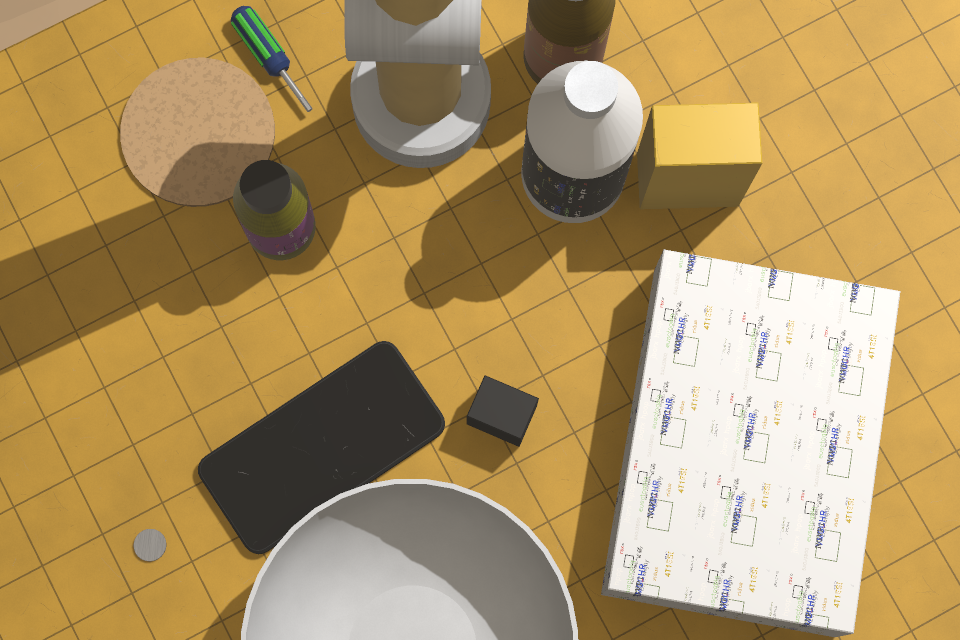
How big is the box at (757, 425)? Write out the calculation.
Actual size ≈ 21.3 cm
Edges: (726, 617), (783, 271)
Size in pixels = √((783 − 726)² + (617 − 271)²) = 351 px
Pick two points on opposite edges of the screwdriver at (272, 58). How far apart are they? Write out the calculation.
Actual size ≈ 8.2 cm
Edges: (237, 9), (310, 110)
Size in pixels = √((310 − 237)² + (110 − 9)²) = 125 px
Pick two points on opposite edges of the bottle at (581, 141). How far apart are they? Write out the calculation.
Actual size ≈ 6.4 cm
Edges: (526, 132), (634, 150)
Size in pixels = √((634 − 526)² + (150 − 132)²) = 109 px
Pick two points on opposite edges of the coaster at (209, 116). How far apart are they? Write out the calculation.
Actual size ≈ 10.0 cm
Edges: (143, 186), (248, 75)
Size in pixels = √((248 − 143)² + (186 − 75)²) = 153 px
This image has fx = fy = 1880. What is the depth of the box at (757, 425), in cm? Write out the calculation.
Distance from the camera = focal length × actual size / size in pixels = 1880 × 21.3 / 351 = 114.1 cm
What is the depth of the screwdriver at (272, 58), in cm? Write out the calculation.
Distance from the camera = focal length × actual size / size in pixels = 1880 × 8.2 / 125 = 123.3 cm
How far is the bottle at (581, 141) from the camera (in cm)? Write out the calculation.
Distance from the camera = focal length × actual size / size in pixels = 1880 × 6.4 / 109 = 110.4 cm
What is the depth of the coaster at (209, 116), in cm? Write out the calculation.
Distance from the camera = focal length × actual size / size in pixels = 1880 × 10.0 / 153 = 122.9 cm
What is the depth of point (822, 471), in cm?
112.4
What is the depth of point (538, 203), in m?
1.20
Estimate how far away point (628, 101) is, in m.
1.09
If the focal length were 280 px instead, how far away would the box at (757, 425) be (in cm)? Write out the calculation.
Distance from the camera = focal length × actual size / size in pixels = 280 × 21.3 / 351 = 17.0 cm
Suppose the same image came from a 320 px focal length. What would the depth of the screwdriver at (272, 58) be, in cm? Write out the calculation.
Distance from the camera = focal length × actual size / size in pixels = 320 × 8.2 / 125 = 21.0 cm
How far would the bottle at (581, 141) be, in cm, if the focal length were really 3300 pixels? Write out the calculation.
Distance from the camera = focal length × actual size / size in pixels = 3300 × 6.4 / 109 = 193.8 cm
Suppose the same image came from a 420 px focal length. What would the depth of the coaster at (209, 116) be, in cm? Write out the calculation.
Distance from the camera = focal length × actual size / size in pixels = 420 × 10.0 / 153 = 27.5 cm
